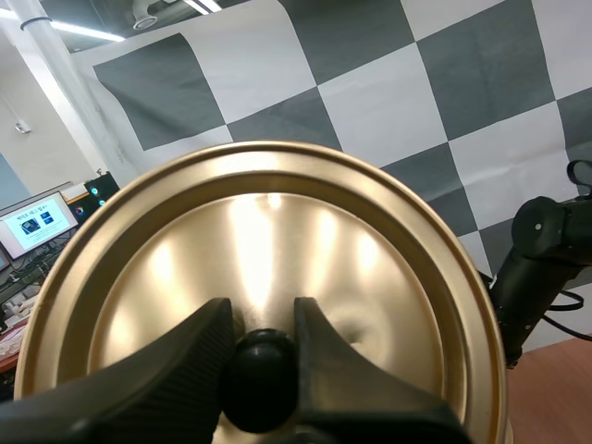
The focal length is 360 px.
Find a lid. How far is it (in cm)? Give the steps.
Position in the image: (257, 224)
Edge pixels: (59, 259), (489, 303)
Size in pixels = sqrt((489 - 59)^2 + (303 - 259)^2) = 432 px
Physical size: about 16.1 cm
Distance = focal length * physical size / size in pixels = 360 * 16.1 / 432 = 13.4 cm
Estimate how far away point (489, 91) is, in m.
0.531
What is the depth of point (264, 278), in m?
0.144
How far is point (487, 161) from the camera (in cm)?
56.5
